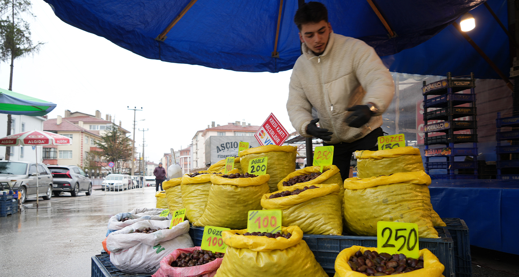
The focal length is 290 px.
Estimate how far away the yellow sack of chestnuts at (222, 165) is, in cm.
333.6
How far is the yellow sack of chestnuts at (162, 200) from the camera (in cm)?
390.4
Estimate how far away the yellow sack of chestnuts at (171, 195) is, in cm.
309.2
